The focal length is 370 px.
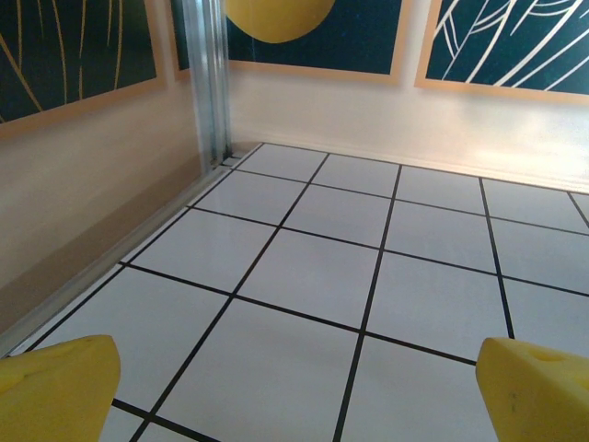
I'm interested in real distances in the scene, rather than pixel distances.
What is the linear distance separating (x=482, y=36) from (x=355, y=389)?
0.389 metres

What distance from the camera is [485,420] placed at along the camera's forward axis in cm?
20.3

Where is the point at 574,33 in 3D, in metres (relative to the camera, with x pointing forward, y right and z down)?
(0.368, 0.287, -0.193)

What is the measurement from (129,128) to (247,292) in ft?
0.780

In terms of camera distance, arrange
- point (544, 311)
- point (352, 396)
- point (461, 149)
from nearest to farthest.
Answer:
point (352, 396), point (544, 311), point (461, 149)

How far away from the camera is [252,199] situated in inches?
15.87

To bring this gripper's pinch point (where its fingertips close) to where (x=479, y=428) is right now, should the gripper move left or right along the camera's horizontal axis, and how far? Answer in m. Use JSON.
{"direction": "right", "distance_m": 0.102}

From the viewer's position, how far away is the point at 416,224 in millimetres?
369

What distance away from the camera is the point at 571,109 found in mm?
400

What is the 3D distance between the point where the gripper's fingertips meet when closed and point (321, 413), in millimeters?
133

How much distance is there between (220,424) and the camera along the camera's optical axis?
7.76 inches

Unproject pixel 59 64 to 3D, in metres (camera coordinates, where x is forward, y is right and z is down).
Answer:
(0.303, -0.196, -0.133)

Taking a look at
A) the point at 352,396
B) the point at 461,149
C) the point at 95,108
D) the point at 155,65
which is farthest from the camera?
the point at 461,149

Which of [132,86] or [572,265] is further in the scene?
[132,86]

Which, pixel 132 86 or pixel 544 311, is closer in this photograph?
pixel 544 311

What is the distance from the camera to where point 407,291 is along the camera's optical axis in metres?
0.288

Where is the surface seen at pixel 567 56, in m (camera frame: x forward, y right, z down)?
(0.378, 0.288, -0.174)

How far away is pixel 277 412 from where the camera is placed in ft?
0.669

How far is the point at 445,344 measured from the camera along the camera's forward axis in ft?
0.807

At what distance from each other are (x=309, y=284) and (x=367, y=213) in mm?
129

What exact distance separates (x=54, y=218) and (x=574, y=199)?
555 mm

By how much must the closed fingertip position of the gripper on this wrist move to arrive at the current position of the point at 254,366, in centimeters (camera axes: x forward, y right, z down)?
(13.5, -2.5, 5.6)

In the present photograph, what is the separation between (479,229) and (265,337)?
0.814ft

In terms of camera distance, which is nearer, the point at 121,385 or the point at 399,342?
the point at 121,385

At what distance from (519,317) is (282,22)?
410 millimetres

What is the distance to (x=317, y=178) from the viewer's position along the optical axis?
1.473 ft

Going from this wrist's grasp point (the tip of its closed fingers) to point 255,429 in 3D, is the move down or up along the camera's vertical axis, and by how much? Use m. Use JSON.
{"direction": "down", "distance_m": 0.078}
